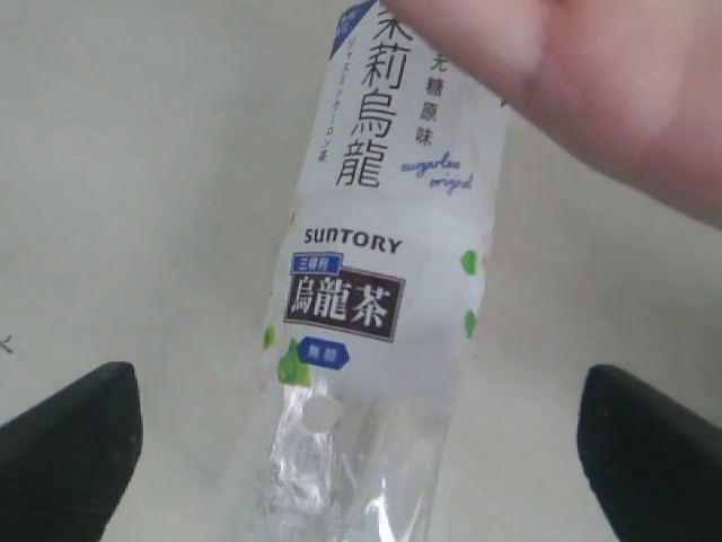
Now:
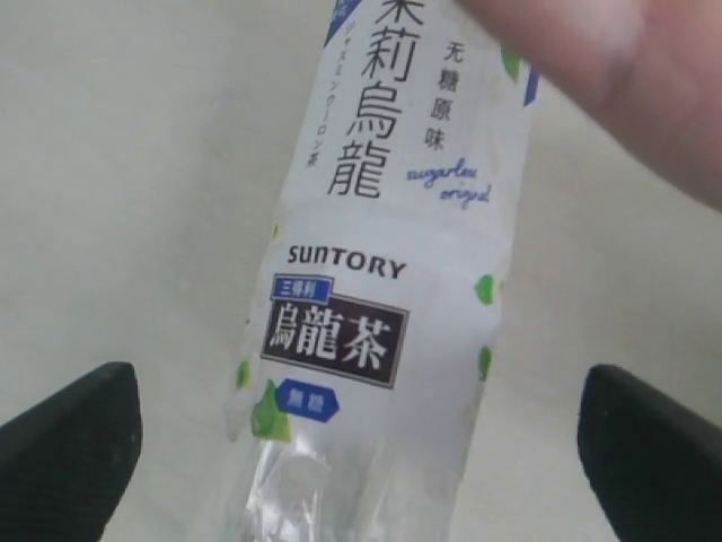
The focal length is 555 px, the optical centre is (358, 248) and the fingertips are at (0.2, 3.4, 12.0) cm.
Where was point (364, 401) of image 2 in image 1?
[370, 352]
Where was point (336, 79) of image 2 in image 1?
[341, 87]
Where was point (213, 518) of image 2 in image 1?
[246, 452]
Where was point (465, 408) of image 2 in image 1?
[454, 359]
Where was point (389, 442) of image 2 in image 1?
[390, 385]
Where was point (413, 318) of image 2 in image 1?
[408, 286]
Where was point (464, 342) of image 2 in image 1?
[452, 306]
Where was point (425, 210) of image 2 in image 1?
[417, 196]
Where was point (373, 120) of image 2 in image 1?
[373, 122]
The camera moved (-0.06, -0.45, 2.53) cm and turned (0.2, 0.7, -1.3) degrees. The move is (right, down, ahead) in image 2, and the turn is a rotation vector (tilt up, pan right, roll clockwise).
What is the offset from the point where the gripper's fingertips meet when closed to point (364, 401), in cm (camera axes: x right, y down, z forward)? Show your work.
Same point in image 1: (370, 352)
Lens distortion: small
Without the rotation = (370, 352) rotated by (-0.2, -0.7, 1.3) degrees = (361, 354)
Shift in y = 354 - 401 = -47 px
Pixels from centre = 354 - 248 = 106 px
Depth = (focal length * move down - pixels from centre * move ahead) / shift = (555 * (-0.45) - 106 * 2.53) / (-47) = (-249.75 - 268.18) / (-47) = -517.93 / (-47) = 11.0 cm
Right of the camera = (x - centre x) * depth / focal length = (364 - 358) * 11.0 / 555 = 0.1 cm
Down from the camera = (y - centre y) * depth / focal length = (401 - 248) * 11.0 / 555 = 3.0 cm
Offset = (right, down, depth) - fingertips = (0.1, 3.0, 11.0) - (0.2, 3.4, 12.0) = (-0.1, -0.4, -1.0) cm
Between the fingers? yes
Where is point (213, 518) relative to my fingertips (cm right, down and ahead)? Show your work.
Same point in image 1: (246, 452)
Lens distortion: small
Without the rotation = (246, 452) rotated by (-0.2, -0.7, 1.3) degrees = (234, 452)
Shift in y = 452 - 518 = -66 px
Pixels from centre = 452 - 248 = 204 px
Depth = (focal length * move down - pixels from centre * move ahead) / shift = (555 * (-0.45) - 204 * 2.53) / (-66) = (-249.75 - 516.12) / (-66) = -765.87 / (-66) = 11.6 cm
Right of the camera = (x - centre x) * depth / focal length = (213 - 358) * 11.6 / 555 = -3.0 cm
Down from the camera = (y - centre y) * depth / focal length = (518 - 248) * 11.6 / 555 = 5.6 cm
Offset = (right, down, depth) - fingertips = (-3.0, 5.6, 11.6) - (0.2, 3.4, 12.0) = (-3.2, 2.2, -0.4) cm
Between the fingers? no
